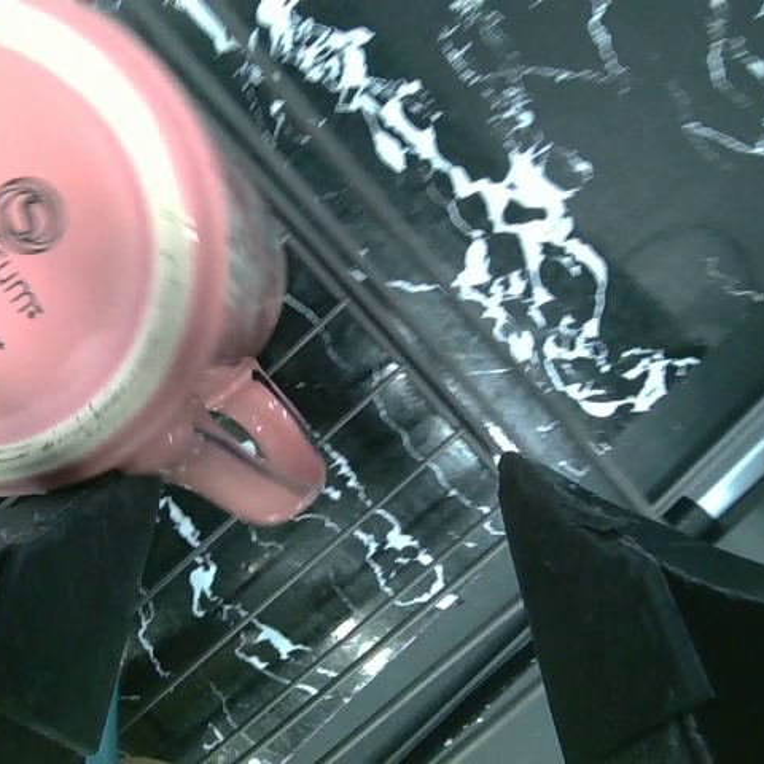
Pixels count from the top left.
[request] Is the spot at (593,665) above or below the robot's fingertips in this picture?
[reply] below
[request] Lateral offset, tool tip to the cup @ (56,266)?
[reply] left by 4.3 cm
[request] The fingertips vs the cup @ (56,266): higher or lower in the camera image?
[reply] lower
